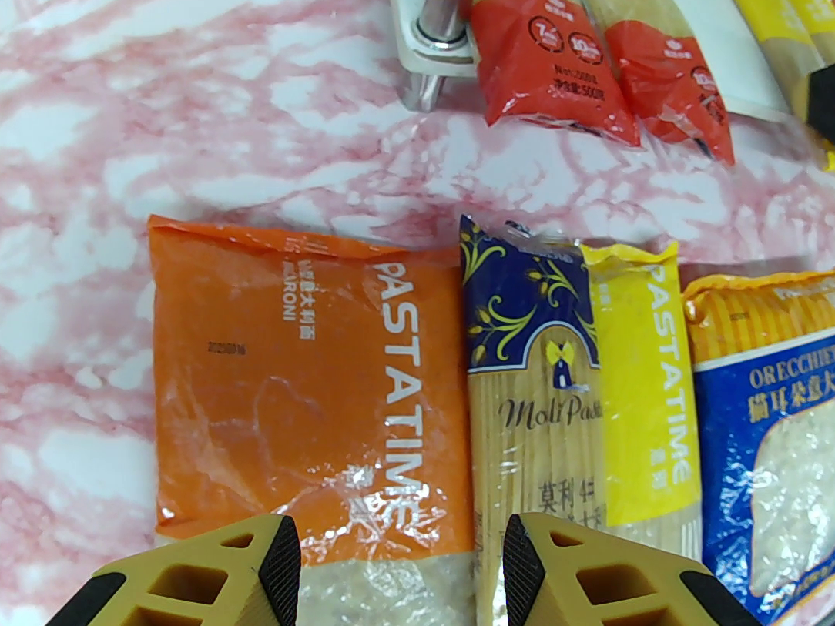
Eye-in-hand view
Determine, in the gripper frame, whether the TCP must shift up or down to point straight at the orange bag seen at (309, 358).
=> Down
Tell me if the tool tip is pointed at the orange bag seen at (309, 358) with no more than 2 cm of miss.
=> No
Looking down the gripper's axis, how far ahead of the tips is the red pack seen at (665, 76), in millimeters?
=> 176 mm
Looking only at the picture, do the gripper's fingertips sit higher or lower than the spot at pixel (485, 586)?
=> Higher
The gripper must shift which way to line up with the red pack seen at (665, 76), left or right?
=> Right
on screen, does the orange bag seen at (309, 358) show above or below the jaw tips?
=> Above
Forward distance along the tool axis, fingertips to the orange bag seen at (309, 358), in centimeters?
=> 11.1 cm
